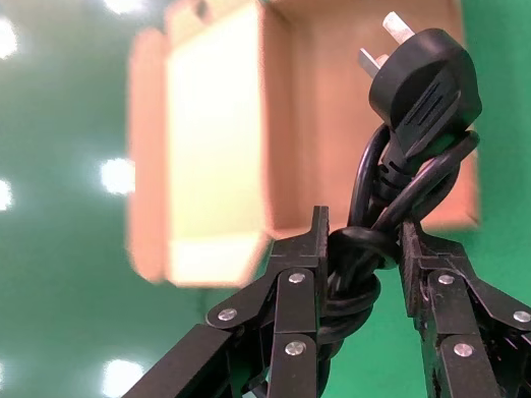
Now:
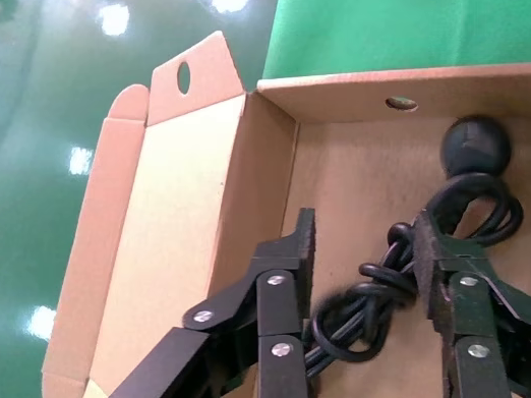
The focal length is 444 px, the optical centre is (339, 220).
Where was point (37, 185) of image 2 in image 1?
[77, 142]
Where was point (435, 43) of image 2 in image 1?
out of view
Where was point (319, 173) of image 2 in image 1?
[317, 64]
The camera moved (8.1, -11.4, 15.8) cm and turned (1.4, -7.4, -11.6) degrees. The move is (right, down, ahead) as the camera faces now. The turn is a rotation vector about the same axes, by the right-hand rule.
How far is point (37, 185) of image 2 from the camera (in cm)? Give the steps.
Same point in image 1: (77, 142)
Lens distortion: small
Without the rotation = (77, 142) rotated by (-1.4, 7.4, 11.6) degrees = (168, 115)
Parallax in x = 168 - 37 = 131 px
Pixels from centre = 168 - 339 = -171 px
Depth = (focal length · move right - pixels from centre · move ahead) / parallax = (444 · 8.1 - (-171) · 15.8) / 131 = (3596.4 - (-2701.8)) / 131 = 6298.2 / 131 = 48.1 cm
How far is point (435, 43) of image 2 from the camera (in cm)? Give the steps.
Same point in image 1: out of view, so can't triangulate
Estimated depth ≈ 28.6 cm
